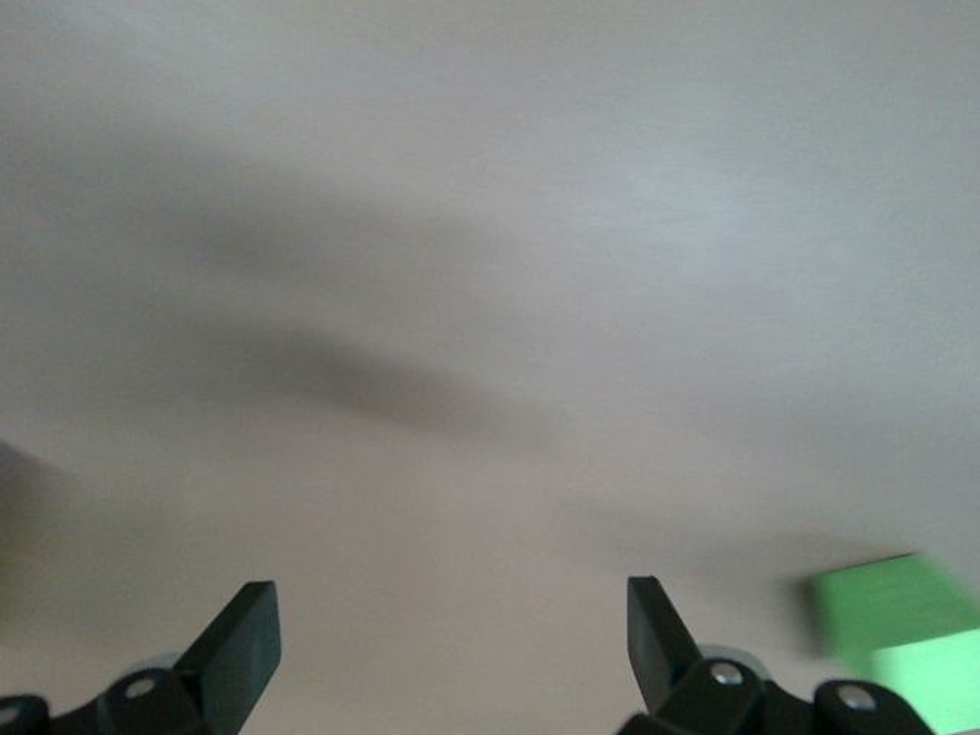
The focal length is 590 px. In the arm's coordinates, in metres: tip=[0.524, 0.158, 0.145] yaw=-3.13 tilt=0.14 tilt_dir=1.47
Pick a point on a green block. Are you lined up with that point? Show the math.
Green block: at (899, 620)
Spot straight below the gripper: (474, 412)
Offset right in the picture ≈ 0.211 m
Offset up in the picture ≈ -0.098 m
Picture right, in the arm's axes = (cos(yaw), sin(yaw)) = (cos(-3.13), sin(-3.13)) = (-1.000, -0.012)
Picture up, in the arm's axes = (-sin(yaw), cos(yaw)) = (0.012, -1.000)
Move = offset right × picture right + offset up × picture up = 0.211 × (-1.000, -0.012) + (-0.098) × (0.012, -1.000) = (-0.212, 0.095) m
Target = tip + move = (0.524, 0.158) + (-0.212, 0.095) = (0.312, 0.253) m
Length of the move = √((-0.212)² + 0.095²) = 0.232 m
Lined up (within 0.02 m)? 0.232 ≥ 0.02, so no
